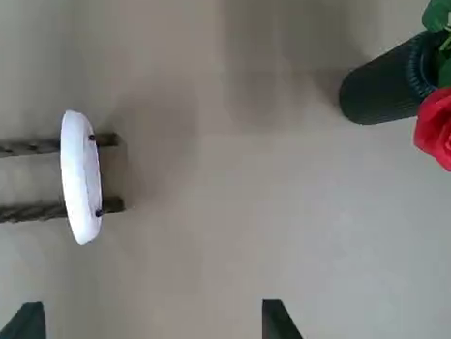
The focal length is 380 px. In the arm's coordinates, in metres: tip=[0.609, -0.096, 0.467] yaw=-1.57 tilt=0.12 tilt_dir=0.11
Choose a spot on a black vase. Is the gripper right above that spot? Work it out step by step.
Black vase: at (385, 90)
Where the gripper would land: (177, 206)
Gap right in the image ≈ 0.269 m
Gap up in the image ≈ 0.158 m
Image right, in the arm's axes = (cos(yaw), sin(yaw)) = (cos(-1.57), sin(-1.57)) = (0.001, -1.000)
Image up, in the arm's axes = (-sin(yaw), cos(yaw)) = (1.000, 0.001)
Move = gap right · image right + gap up · image up = 0.269 · (0.001, -1.000) + 0.158 · (1.000, 0.001) = (0.158, -0.269) m
Goal = tip + move = (0.609, -0.096) + (0.158, -0.269) = (0.767, -0.365) m
Length of the move = √(0.158² + (-0.269)²) = 0.312 m
Lined up (within 0.02 m)? 0.312 ≥ 0.02, so no
